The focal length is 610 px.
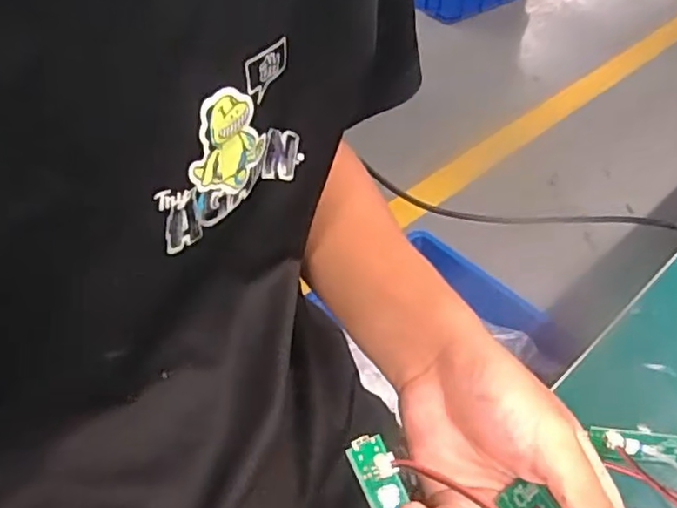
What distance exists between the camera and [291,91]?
287mm

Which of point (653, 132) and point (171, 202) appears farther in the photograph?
point (653, 132)

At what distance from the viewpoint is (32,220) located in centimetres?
21.6

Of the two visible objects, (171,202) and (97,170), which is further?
(171,202)

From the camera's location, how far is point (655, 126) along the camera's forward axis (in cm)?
204.2

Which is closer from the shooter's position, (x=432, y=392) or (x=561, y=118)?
(x=432, y=392)

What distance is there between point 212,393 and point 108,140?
0.510ft

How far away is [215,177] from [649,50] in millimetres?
2462

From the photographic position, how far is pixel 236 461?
1.005 ft

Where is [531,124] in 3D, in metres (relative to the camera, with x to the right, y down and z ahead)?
(0.642, -0.427, 2.095)

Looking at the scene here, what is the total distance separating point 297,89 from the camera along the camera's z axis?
0.287 m

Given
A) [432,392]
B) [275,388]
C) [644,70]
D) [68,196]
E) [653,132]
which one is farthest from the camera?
[644,70]

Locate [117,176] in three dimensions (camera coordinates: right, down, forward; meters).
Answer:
(-0.083, -0.028, 0.233)

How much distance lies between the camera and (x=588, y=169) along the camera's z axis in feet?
6.173

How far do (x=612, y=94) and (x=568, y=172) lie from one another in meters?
0.450

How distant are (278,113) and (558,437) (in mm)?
187

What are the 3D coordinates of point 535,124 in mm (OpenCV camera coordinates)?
(657, -427, 2097)

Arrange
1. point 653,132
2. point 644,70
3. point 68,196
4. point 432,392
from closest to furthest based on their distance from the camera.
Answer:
1. point 68,196
2. point 432,392
3. point 653,132
4. point 644,70

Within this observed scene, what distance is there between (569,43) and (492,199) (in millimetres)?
1207

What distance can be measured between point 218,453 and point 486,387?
0.147 metres

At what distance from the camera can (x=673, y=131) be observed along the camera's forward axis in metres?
2.027

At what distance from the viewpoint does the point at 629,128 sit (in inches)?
80.11

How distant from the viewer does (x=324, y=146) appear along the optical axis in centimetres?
31.1
